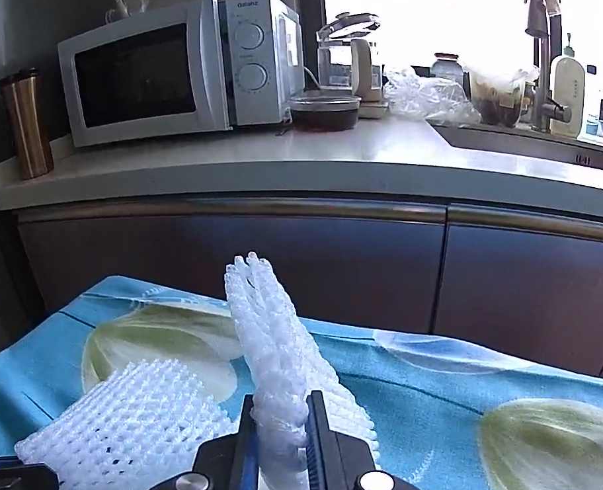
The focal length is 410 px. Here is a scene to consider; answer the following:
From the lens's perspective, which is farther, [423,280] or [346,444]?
[423,280]

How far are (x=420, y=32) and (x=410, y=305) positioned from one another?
2.735ft

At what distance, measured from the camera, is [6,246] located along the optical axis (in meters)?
0.651

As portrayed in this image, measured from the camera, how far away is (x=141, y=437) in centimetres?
16.8

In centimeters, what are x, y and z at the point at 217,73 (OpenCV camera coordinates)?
(-13.9, -29.8, 64.5)

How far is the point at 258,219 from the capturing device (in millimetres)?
551

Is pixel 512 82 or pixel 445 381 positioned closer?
pixel 445 381

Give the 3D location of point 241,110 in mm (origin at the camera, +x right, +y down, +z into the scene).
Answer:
(-105, -243, 698)

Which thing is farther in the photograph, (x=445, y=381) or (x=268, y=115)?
(x=268, y=115)

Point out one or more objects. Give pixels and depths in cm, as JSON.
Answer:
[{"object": "microwave", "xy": [170, 72], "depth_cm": 66.5}]

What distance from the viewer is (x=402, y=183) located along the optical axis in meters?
0.503

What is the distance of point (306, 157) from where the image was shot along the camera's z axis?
52.9cm

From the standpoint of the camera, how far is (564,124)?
2.765 ft

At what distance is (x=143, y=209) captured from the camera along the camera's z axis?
0.577 m

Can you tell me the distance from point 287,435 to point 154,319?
275 millimetres

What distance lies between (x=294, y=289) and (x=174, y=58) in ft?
1.505

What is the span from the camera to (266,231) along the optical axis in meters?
0.557

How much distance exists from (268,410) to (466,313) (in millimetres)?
519
